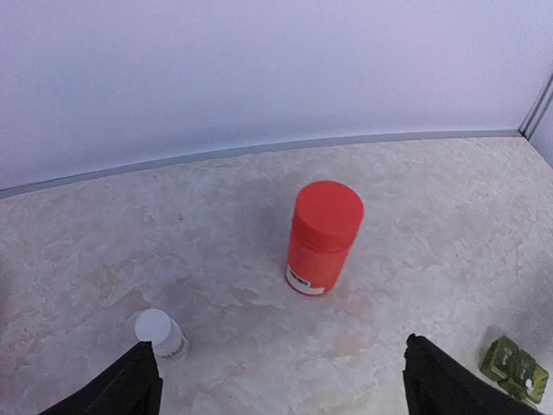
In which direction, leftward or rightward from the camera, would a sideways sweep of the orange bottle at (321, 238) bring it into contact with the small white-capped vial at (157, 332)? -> Leftward.
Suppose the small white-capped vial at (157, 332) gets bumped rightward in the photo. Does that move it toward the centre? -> Yes.
